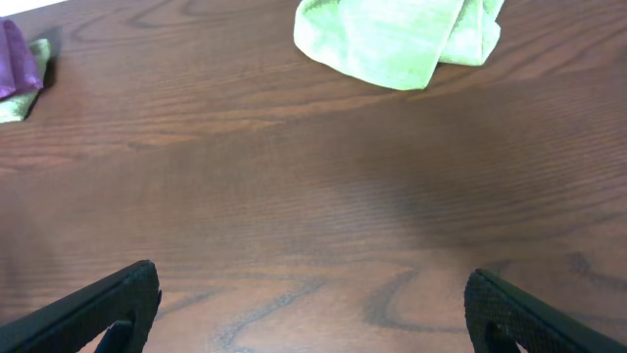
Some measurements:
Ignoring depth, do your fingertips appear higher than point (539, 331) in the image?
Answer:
Yes
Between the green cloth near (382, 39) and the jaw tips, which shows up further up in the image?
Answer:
The green cloth near (382, 39)
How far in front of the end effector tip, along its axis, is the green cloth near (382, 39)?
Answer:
12.6 inches
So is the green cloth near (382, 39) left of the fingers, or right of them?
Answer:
Right
